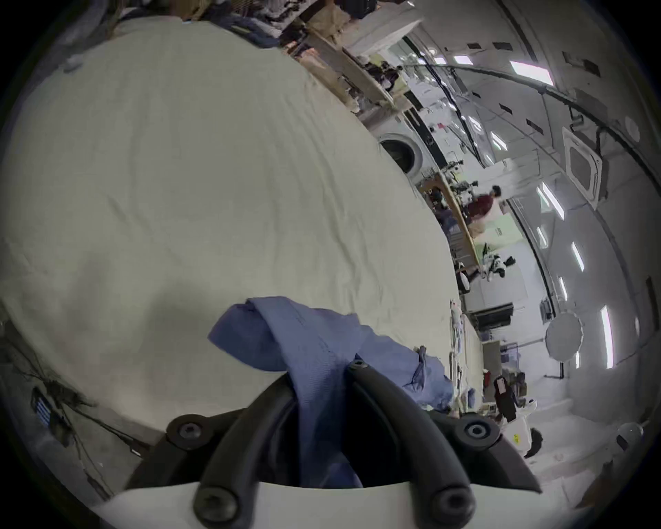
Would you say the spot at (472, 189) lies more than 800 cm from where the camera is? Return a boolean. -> false
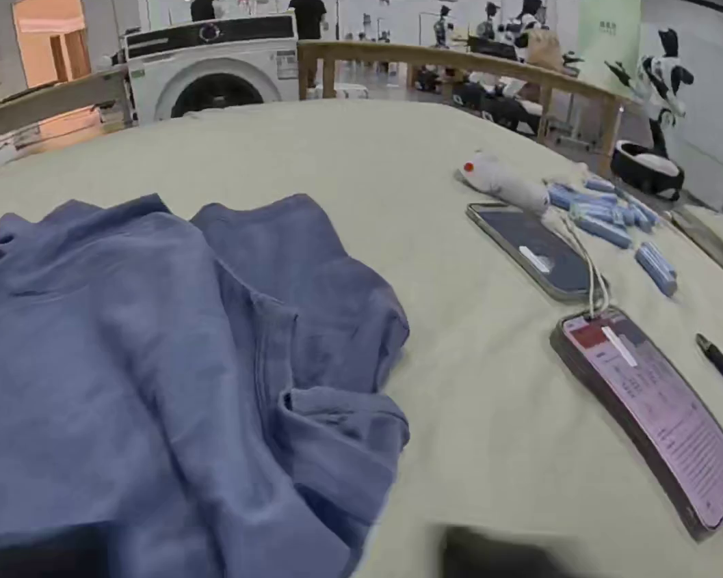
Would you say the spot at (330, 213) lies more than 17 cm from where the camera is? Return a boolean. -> true
